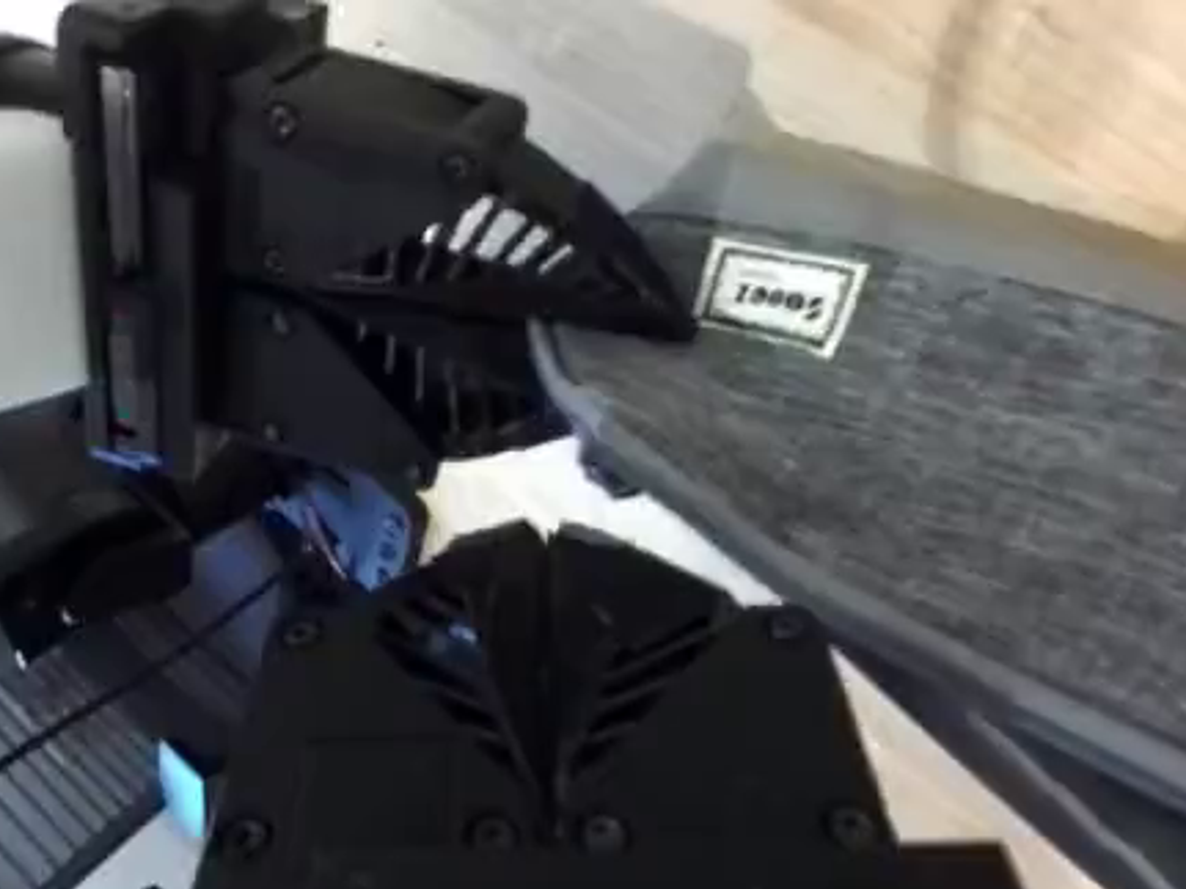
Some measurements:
distance from camera to the small white label @ (780, 293) (inches) = 8.5
object width the small white label @ (780, 293) (inches) = 0.8
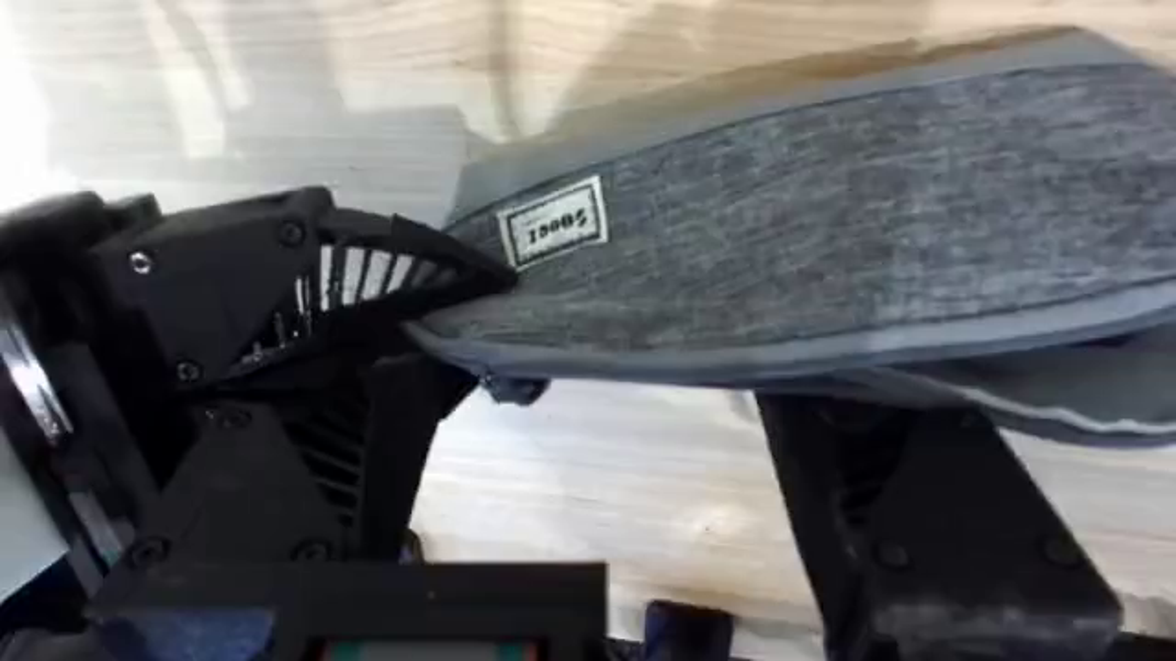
distance from camera to the small white label @ (557, 223) (inches) = 8.1
